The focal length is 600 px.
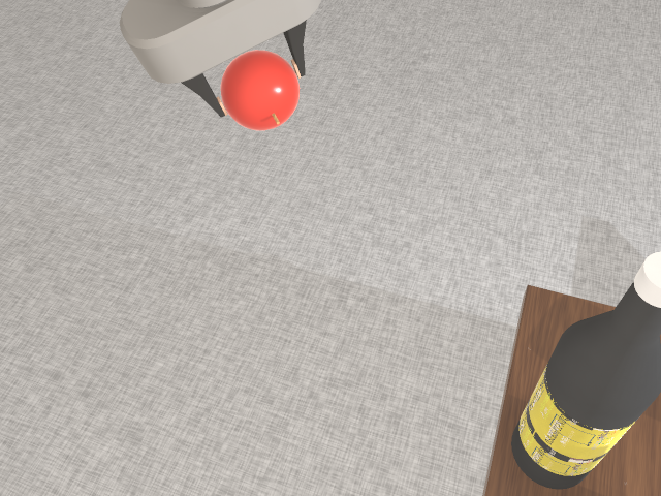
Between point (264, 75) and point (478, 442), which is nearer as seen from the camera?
point (264, 75)

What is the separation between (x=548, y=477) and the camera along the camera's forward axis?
55.5 centimetres

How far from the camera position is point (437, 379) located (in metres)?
1.33

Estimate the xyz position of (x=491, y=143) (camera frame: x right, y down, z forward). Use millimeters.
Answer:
(472, -308, 1775)

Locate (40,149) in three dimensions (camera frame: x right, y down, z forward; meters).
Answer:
(-0.893, -0.304, 1.863)

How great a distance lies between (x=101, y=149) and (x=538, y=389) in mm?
1657

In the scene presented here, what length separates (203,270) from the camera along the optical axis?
1.54m

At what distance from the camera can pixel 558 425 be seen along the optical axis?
1.580 ft

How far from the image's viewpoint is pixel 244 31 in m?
0.39

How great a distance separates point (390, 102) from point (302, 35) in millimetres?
1517

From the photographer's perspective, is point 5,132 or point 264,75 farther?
point 5,132

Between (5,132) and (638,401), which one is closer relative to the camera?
(638,401)

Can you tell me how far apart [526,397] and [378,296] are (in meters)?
0.84

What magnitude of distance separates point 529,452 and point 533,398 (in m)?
0.06

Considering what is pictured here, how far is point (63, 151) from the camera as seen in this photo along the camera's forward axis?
6.074 feet

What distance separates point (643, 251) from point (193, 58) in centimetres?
142.3

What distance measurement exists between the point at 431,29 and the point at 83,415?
1671mm

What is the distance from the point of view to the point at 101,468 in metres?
1.25

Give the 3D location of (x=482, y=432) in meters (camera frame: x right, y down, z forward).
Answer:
(0.315, 0.382, 1.250)

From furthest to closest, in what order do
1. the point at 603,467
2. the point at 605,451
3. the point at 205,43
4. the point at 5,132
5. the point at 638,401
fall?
1. the point at 5,132
2. the point at 603,467
3. the point at 605,451
4. the point at 638,401
5. the point at 205,43

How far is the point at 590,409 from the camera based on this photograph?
438 millimetres

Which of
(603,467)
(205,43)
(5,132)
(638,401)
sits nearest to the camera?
(205,43)

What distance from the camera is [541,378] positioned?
49.8 cm
